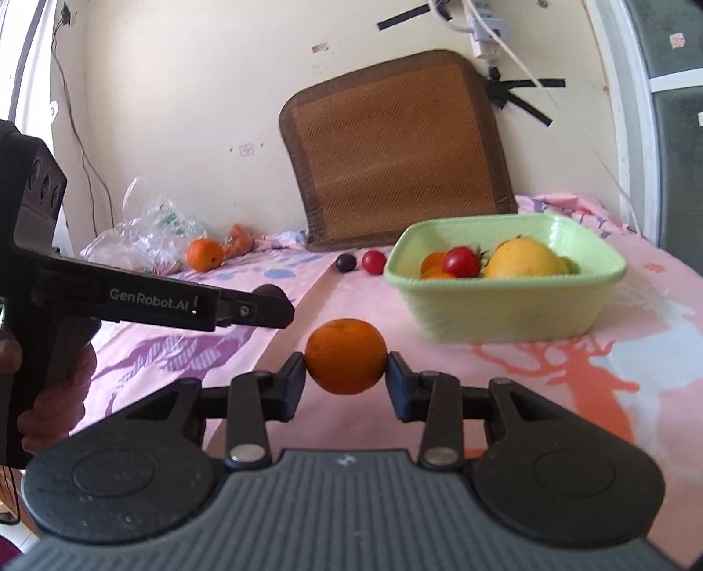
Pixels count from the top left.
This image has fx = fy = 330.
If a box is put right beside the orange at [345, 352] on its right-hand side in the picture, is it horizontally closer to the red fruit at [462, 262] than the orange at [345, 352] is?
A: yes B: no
A
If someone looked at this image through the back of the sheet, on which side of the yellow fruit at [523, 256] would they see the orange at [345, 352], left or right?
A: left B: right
B
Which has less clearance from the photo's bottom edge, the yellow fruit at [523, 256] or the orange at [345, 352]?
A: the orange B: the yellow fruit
A
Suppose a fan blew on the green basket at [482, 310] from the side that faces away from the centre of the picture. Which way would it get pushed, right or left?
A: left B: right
A
